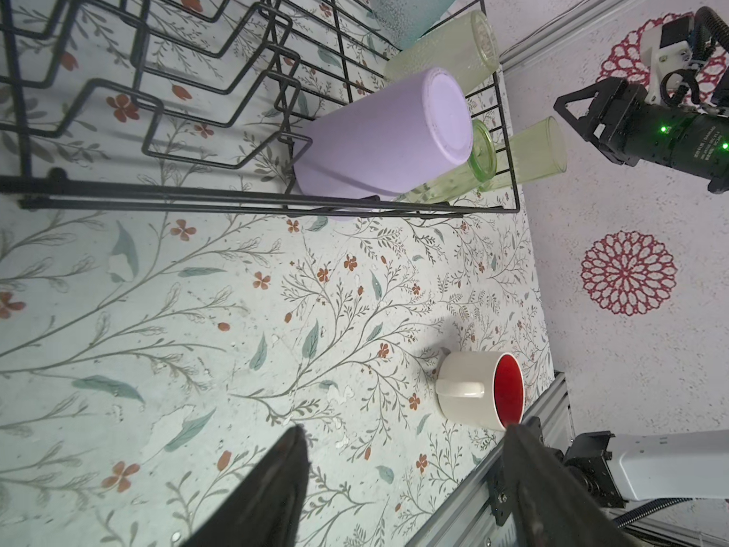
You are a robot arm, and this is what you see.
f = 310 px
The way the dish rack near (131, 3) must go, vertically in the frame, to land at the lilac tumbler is down.
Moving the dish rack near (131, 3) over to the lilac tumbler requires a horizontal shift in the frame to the right.
